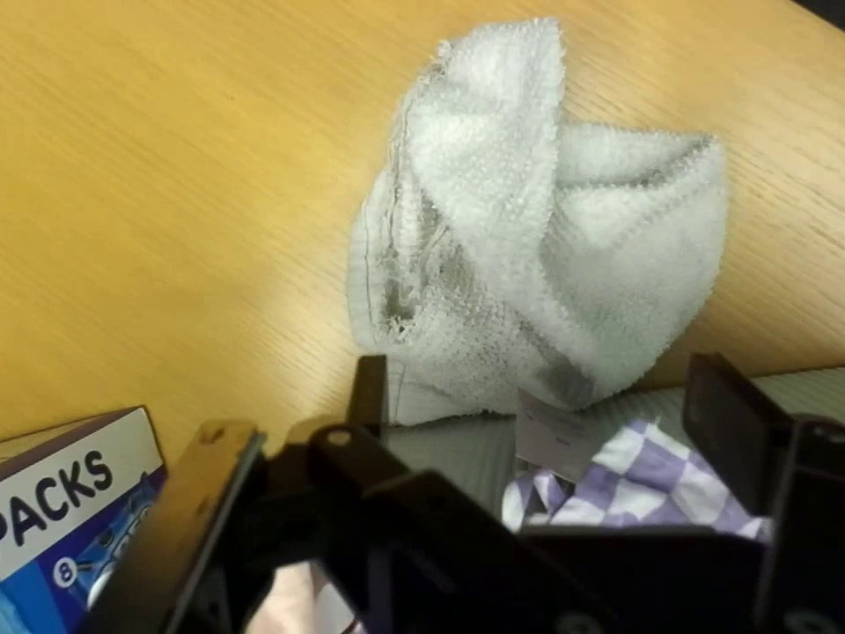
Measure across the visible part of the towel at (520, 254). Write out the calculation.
Actual size ≈ 17.4 cm
Opposite edges: (387, 157), (660, 357)
Size in the image = √((660 - 387)² + (357 - 157)²) = 338 px
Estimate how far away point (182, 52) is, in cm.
37.2
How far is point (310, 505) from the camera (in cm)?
10.7
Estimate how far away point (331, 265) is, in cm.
38.0
